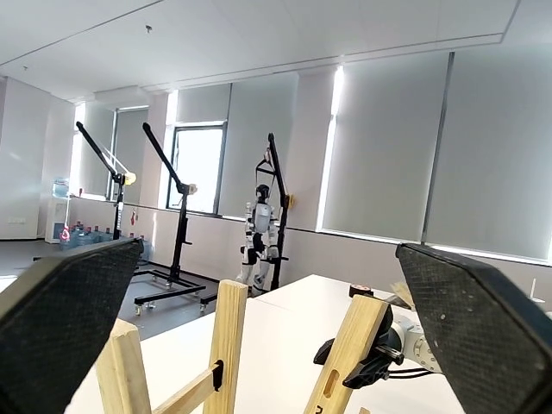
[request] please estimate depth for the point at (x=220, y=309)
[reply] approximately 30.5 cm
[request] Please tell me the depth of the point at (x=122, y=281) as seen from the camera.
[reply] approximately 8.5 cm
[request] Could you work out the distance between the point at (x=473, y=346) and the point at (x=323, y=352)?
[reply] approximately 31.0 cm
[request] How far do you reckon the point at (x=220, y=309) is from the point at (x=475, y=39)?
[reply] approximately 299.2 cm
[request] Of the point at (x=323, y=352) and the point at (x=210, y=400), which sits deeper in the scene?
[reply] the point at (x=323, y=352)
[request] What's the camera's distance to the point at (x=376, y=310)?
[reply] approximately 29.2 cm
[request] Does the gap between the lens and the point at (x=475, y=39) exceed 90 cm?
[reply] yes
